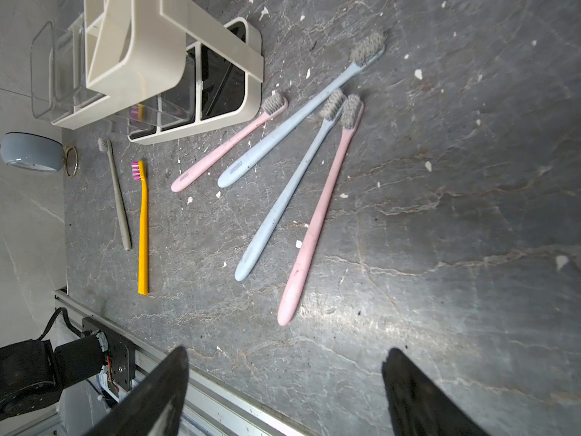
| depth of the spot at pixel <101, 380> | 45.3 centimeters |
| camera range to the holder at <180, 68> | 16.6 centimeters |
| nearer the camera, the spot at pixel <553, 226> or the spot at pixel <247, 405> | the spot at pixel <553, 226> |
